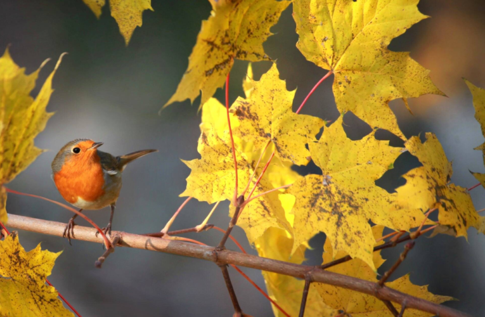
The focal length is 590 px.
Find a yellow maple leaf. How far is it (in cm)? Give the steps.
Location: (347, 193)
Opposite edges: (341, 116), (349, 253)
Apparent span = sqrt((349 - 341)^2 + (253 - 116)^2) = 137 px
Actual span: about 10.5 cm
Depth = focal length * actual span / apparent span = 590 * 10.5 / 137 = 45.2 cm
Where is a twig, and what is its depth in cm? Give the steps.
Location: (377, 248)
Opposite edges: (321, 267), (437, 226)
Apparent span = sqrt((437 - 321)^2 + (267 - 226)^2) = 123 px
Actual span: about 9.3 cm
Depth = focal length * actual span / apparent span = 590 * 9.3 / 123 = 44.6 cm
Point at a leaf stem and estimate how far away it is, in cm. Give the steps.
Location: (232, 137)
Opposite edges: (228, 73), (234, 202)
Apparent span = sqrt((234 - 228)^2 + (202 - 73)^2) = 129 px
Actual span: about 10.4 cm
Depth = focal length * actual span / apparent span = 590 * 10.4 / 129 = 47.6 cm
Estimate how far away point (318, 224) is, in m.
0.445
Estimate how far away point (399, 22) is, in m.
0.481
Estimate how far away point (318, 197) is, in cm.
45.3
